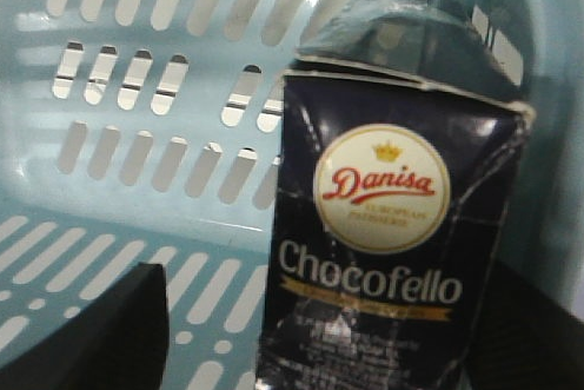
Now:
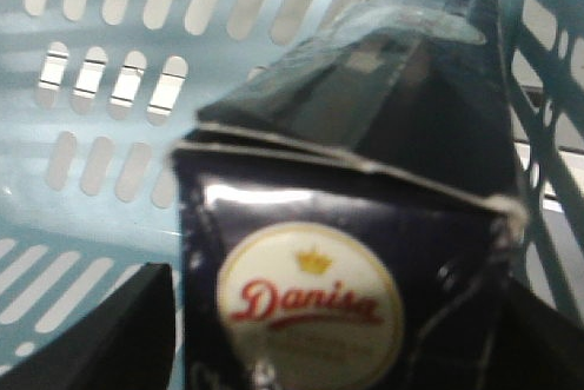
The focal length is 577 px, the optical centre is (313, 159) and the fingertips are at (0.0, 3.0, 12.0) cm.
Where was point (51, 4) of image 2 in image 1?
[70, 6]
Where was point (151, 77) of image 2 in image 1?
[156, 72]
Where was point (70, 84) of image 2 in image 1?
[83, 77]
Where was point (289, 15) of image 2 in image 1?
[277, 21]
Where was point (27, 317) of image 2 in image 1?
[39, 279]
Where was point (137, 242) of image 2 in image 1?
[136, 222]
